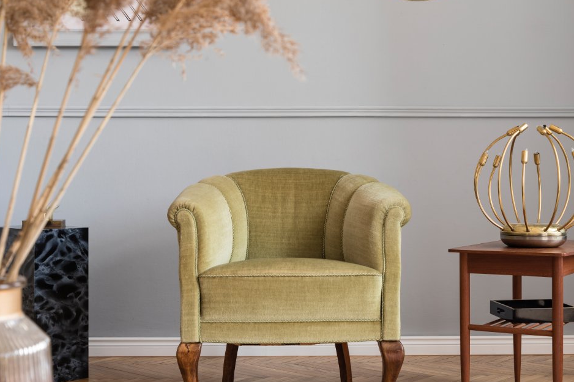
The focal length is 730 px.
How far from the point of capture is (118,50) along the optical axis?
0.83 meters

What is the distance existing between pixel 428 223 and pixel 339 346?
34.7 inches

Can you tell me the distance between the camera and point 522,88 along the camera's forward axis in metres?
3.14

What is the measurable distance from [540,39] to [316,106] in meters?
1.00

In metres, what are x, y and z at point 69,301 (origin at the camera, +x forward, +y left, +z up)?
(2.68, 0.80, -0.40)

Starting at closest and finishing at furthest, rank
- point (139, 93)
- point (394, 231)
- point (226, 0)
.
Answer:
point (226, 0) < point (394, 231) < point (139, 93)

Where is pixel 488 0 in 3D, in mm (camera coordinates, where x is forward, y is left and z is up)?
(3140, -855, 812)

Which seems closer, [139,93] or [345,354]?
[345,354]

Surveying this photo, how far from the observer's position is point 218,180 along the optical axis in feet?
8.55

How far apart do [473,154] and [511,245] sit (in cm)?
92

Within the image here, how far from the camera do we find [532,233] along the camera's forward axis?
88.7 inches

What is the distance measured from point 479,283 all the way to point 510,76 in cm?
90

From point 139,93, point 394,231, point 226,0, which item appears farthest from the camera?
point 139,93

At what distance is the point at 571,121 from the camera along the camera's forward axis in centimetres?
316

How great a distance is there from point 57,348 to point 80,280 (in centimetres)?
26

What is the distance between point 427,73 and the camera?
3.15 metres

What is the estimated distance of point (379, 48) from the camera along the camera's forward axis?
3144 mm

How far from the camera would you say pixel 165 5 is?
0.83 m

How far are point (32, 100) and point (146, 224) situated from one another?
2.34 ft

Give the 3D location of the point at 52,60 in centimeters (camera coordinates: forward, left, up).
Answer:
(305, 98, 54)

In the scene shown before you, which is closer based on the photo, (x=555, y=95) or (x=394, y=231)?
(x=394, y=231)

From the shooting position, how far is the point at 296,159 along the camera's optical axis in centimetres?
315
